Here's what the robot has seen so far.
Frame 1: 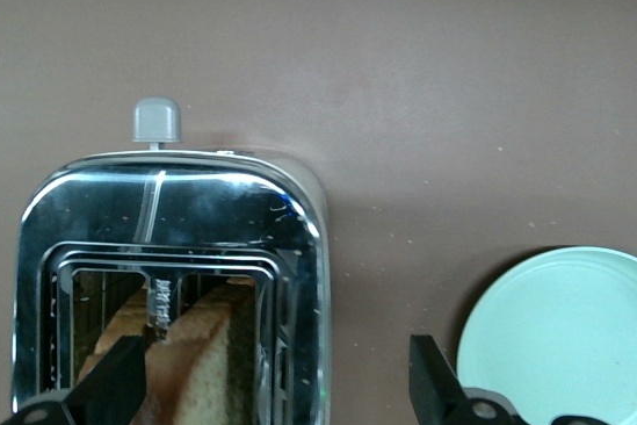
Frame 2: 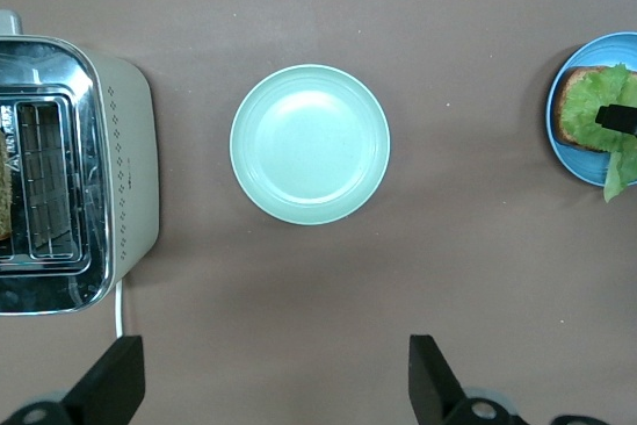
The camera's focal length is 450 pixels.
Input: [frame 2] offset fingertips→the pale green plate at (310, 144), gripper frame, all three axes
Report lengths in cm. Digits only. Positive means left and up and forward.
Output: [-1.5, 6.4, 41.9]
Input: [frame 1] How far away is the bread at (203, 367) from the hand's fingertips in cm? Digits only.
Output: 5.1
